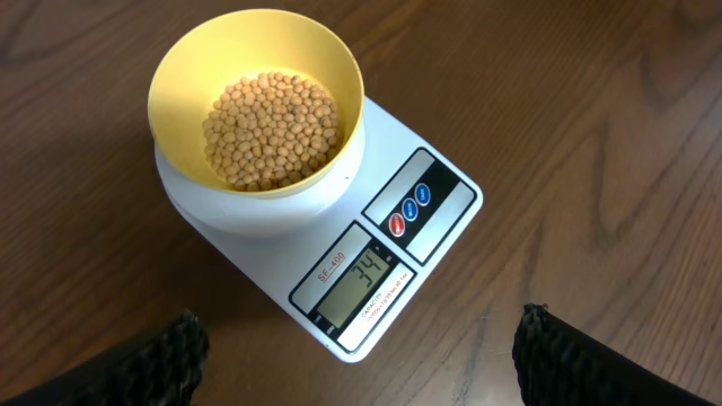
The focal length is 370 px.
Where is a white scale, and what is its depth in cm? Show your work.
Location: (342, 270)
Edges: (244, 271), (384, 110)
Span in pixels = √((384 - 244)² + (271 - 110)²) = 213 px
Actual span ≈ 15.0 cm
Depth = focal length · actual span / span in pixels = 370 · 15.0 / 213 = 26.1 cm
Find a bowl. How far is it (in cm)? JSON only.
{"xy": [254, 41], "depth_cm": 23.5}
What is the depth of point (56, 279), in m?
0.250
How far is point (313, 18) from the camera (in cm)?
32.6
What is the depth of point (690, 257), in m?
0.273
